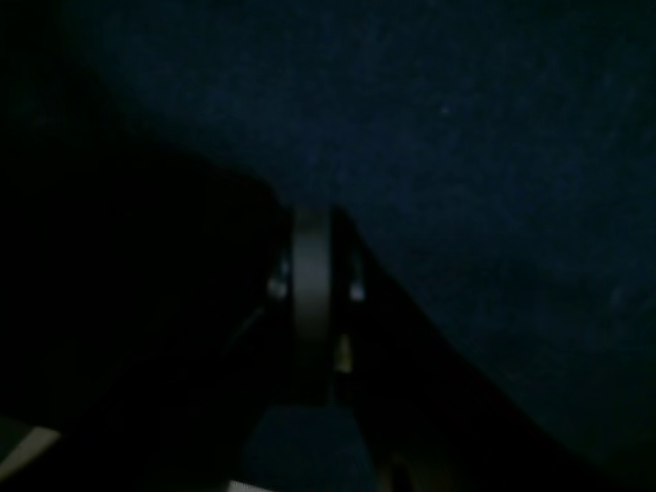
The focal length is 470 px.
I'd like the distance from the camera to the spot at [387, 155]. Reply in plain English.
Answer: The estimated depth of the spot at [387, 155] from the camera is 12.8 centimetres.
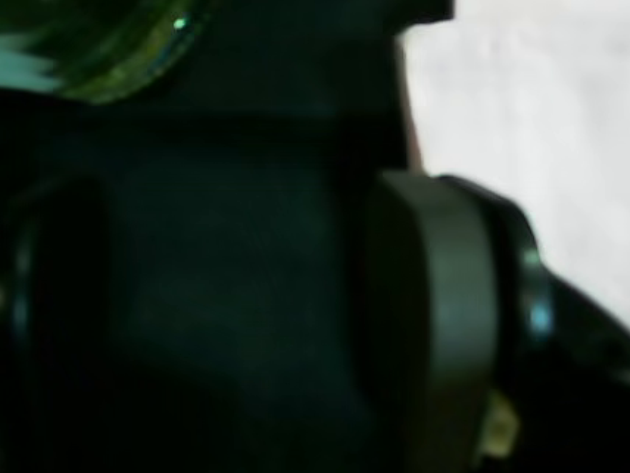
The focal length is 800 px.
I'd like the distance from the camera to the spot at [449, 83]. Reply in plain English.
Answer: The estimated depth of the spot at [449, 83] from the camera is 19.6 centimetres.
